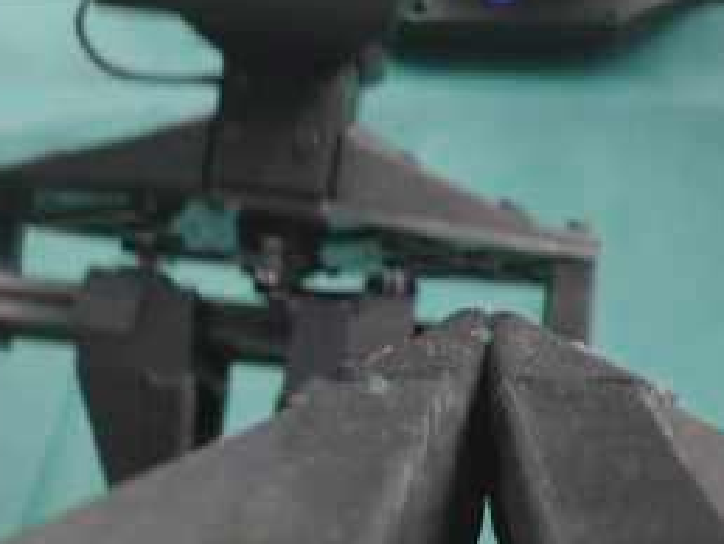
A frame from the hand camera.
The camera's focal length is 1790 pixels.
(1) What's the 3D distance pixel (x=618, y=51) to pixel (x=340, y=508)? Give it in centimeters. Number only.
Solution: 64.0
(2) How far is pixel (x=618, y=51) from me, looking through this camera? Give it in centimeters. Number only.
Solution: 69.7
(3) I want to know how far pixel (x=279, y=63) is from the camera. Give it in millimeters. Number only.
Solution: 341
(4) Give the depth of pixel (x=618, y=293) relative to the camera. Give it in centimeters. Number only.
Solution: 57.6
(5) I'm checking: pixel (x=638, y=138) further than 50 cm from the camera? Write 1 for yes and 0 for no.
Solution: 1
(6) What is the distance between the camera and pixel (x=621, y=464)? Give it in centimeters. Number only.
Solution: 8.1
